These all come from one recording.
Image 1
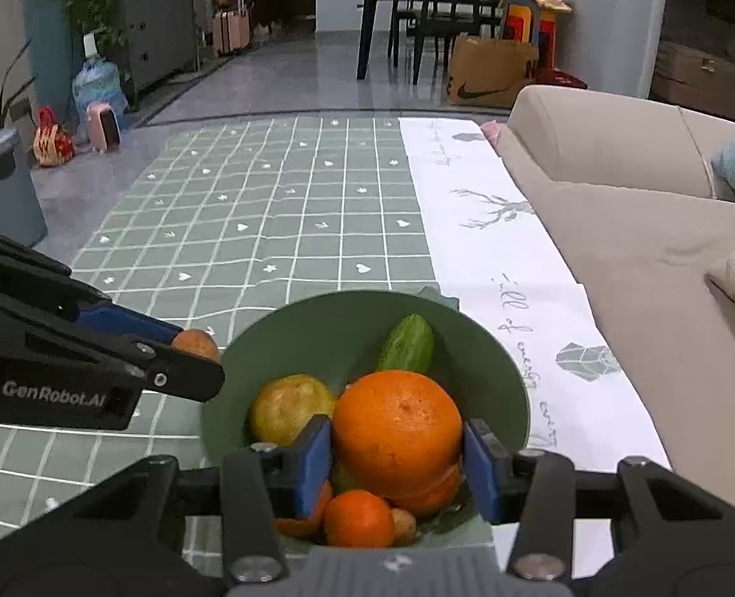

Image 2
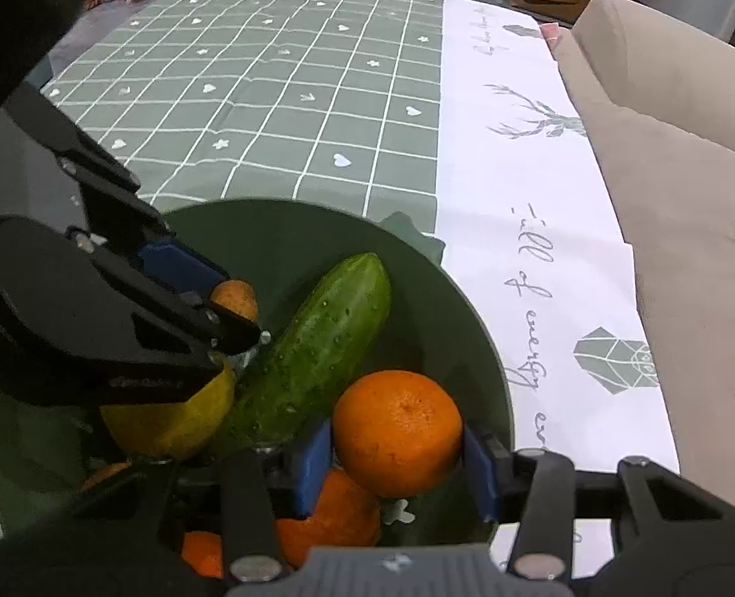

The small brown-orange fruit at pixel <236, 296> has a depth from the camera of 208 mm.
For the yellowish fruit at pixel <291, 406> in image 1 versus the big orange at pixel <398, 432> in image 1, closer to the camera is the big orange.
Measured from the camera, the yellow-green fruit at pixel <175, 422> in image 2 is 176 mm away.
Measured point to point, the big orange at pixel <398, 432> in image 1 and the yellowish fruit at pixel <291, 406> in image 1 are 177 mm apart.
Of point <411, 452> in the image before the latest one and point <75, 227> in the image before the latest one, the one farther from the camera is point <75, 227> in the image before the latest one.
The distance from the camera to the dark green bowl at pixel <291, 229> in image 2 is 219 mm.
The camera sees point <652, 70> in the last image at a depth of 537 mm.
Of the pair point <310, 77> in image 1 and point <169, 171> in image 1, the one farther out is point <310, 77> in image 1.
